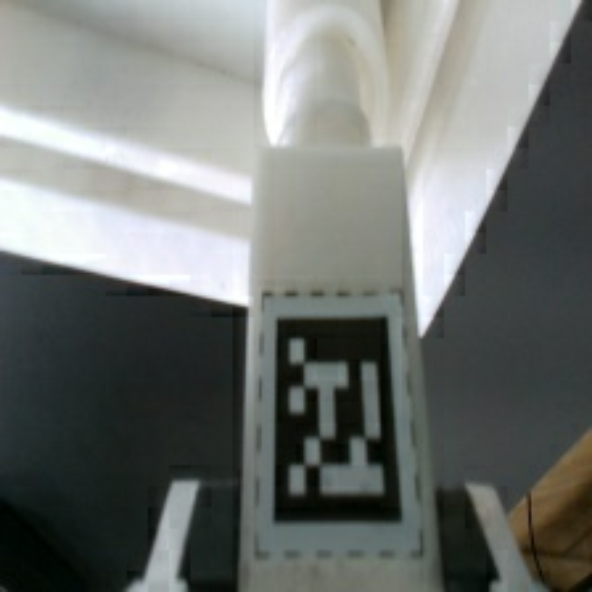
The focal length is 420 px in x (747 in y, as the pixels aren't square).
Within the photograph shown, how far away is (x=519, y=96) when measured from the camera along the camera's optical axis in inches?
4.26

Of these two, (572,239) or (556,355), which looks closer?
(572,239)

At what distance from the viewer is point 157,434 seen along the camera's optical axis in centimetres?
25.7

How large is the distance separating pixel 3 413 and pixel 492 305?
272 millimetres

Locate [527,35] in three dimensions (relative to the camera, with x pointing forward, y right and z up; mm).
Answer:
(102, 55, 35)

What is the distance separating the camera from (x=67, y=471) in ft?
0.92

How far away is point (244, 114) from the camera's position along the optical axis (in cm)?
12.7

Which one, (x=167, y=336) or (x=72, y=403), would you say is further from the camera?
(x=72, y=403)

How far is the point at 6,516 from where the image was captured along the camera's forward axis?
306mm

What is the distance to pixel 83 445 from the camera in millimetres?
263

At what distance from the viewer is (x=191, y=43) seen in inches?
5.09

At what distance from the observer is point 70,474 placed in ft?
0.93

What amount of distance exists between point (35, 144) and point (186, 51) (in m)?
0.05

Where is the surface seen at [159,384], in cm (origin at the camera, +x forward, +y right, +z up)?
(23.1, -7.7, -2.9)

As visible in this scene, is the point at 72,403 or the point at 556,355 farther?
the point at 72,403

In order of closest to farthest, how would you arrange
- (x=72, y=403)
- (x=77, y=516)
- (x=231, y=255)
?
1. (x=231, y=255)
2. (x=72, y=403)
3. (x=77, y=516)

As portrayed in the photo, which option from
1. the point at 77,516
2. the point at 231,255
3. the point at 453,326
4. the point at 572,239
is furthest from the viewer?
the point at 77,516

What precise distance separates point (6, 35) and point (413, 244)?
0.13m

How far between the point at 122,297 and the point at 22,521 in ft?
0.67

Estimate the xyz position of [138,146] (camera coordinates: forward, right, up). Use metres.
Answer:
(0.116, -0.045, 0.023)

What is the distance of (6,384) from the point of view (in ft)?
0.76

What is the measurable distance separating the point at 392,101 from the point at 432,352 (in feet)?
0.37

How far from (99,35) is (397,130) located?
0.297ft
